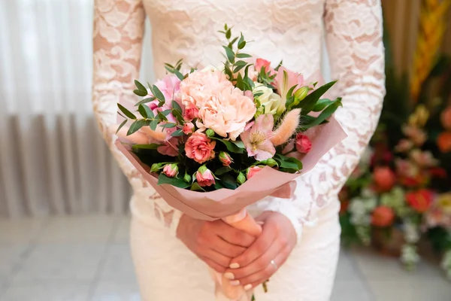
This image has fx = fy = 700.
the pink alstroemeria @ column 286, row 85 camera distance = 97.0 cm.
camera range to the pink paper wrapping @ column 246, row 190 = 92.0 cm.
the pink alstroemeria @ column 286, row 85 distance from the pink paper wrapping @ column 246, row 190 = 16.1 cm.
